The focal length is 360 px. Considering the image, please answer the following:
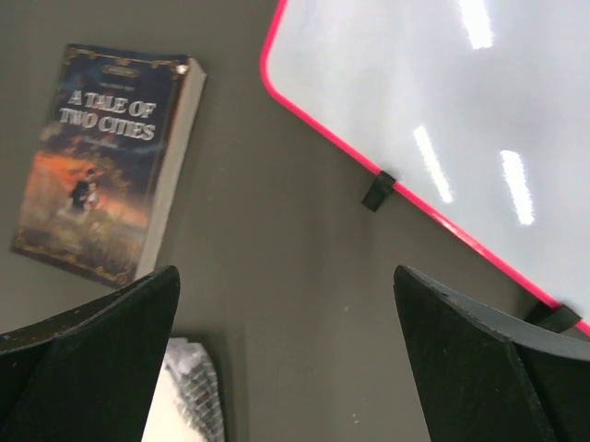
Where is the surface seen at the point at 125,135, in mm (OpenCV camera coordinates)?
(-150, -78, 319)

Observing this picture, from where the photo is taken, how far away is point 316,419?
0.946ft

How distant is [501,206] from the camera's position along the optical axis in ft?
0.743

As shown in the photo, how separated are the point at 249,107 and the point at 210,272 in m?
0.149

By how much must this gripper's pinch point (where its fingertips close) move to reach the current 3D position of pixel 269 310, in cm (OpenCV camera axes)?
(-1.7, 5.3, 15.4)

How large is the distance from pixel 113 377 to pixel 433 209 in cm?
21.9

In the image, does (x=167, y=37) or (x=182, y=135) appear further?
(x=167, y=37)

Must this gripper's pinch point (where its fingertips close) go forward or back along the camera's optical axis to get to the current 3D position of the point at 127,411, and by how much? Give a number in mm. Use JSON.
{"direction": "back", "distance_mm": 47}

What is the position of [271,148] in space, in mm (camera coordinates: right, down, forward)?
(-20, -65, 312)

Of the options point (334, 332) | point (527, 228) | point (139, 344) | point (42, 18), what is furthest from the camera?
point (42, 18)

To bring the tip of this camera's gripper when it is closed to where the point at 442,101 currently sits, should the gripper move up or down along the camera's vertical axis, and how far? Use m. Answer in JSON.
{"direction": "up", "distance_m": 0.095}

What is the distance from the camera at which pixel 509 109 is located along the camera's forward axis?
0.667 feet

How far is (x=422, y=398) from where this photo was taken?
11.8cm

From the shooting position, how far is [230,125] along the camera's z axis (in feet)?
1.056

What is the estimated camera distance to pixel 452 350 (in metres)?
0.097

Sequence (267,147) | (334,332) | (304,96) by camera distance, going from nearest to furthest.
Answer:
1. (304,96)
2. (334,332)
3. (267,147)

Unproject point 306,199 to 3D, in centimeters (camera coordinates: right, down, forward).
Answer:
(1.0, -2.1, 30.3)

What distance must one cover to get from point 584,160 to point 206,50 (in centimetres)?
30.3

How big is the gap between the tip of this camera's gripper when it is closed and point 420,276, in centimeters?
5.3

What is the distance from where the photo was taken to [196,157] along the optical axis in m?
0.327

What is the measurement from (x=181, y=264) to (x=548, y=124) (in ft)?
0.943

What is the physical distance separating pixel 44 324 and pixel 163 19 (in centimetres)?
34.6

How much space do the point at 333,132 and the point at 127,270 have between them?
206mm

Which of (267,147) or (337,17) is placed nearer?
(337,17)

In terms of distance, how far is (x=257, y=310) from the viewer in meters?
0.305

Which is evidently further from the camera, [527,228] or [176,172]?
[176,172]

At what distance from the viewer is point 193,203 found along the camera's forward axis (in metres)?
0.325
